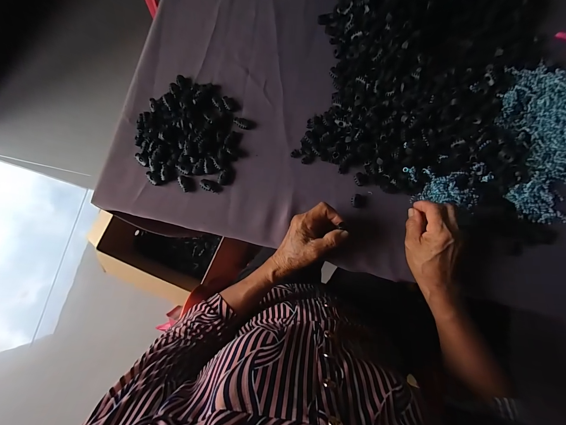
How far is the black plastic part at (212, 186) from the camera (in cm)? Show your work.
Edges: (199, 182), (222, 189)
Physical size ≈ 4.0 cm
Apparent size = sqrt((222 - 199)^2 + (189 - 182)^2) = 24 px
Focal length ≈ 250 px
Distance = focal length * physical size / apparent size = 250 * 4.0 / 24 = 41.7 cm
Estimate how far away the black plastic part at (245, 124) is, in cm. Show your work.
Edges: (233, 119), (254, 127)
Physical size ≈ 3.9 cm
Apparent size = sqrt((254 - 233)^2 + (127 - 119)^2) = 22 px
Distance = focal length * physical size / apparent size = 250 * 3.9 / 22 = 44.3 cm
